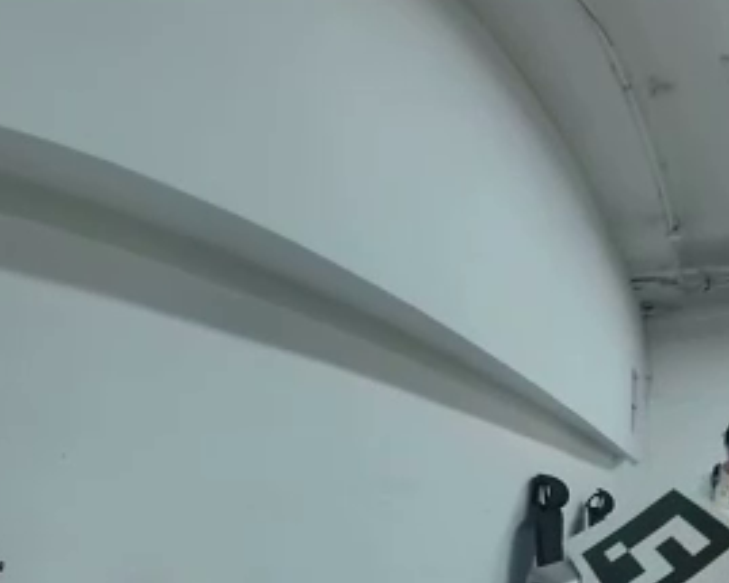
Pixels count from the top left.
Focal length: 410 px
Input: Is the spot at pixel (348, 500) farther from the camera than the spot at pixel (505, 283)? Return a boolean.
Output: false
Input: Distance of the spot at pixel (31, 486) from the lens?
Output: roughly 44.9 cm
Input: What is the depth value of the spot at pixel (104, 478)?
Output: roughly 53.9 cm
Input: Give me the direct distance from the spot at pixel (505, 283) to the spot at pixel (348, 500).
Output: roughly 90.9 cm
Input: Which is further into the scene, the spot at pixel (394, 383) or the spot at pixel (527, 321)?
Output: the spot at pixel (527, 321)
Input: Work out how far the spot at pixel (505, 231) is from the camera's viewpoint.
Output: roughly 154.4 cm
Input: Estimate how far the spot at pixel (31, 486) lies from the spot at pixel (527, 321) in the physical scene.
Output: roughly 158.6 cm
